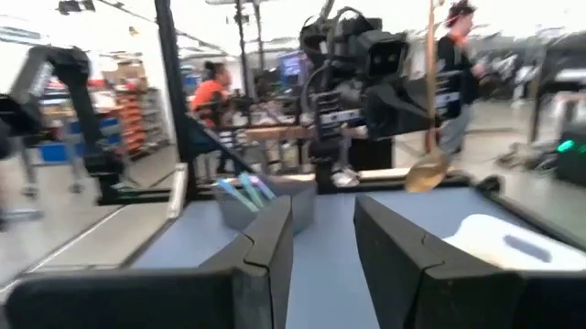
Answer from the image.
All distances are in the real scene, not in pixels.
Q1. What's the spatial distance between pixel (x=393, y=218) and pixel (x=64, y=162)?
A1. 5.457 m

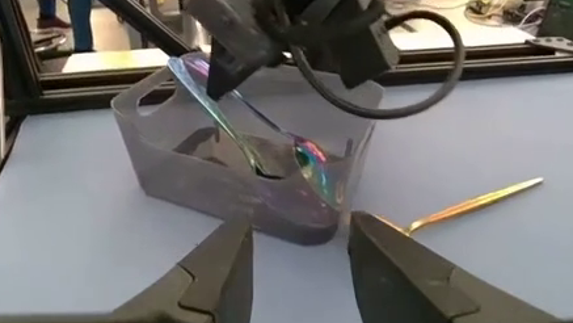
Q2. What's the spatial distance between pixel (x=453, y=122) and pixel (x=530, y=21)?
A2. 3.486 m

